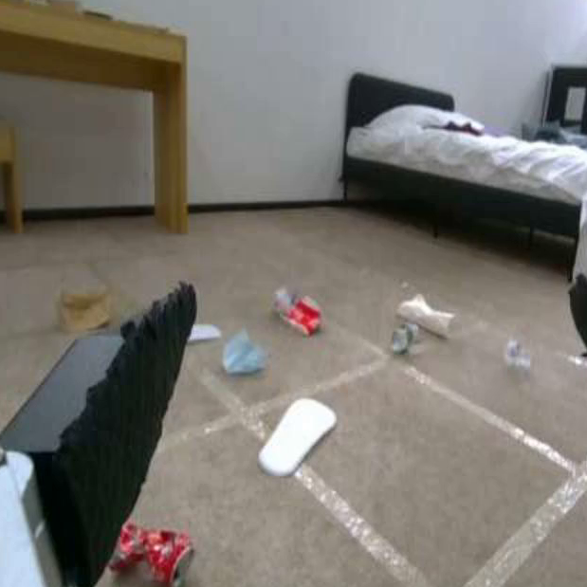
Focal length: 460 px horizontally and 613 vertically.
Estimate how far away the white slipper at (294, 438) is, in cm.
105.1
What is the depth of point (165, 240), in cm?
245.4
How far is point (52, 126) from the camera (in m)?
2.482
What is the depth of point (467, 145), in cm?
309.2
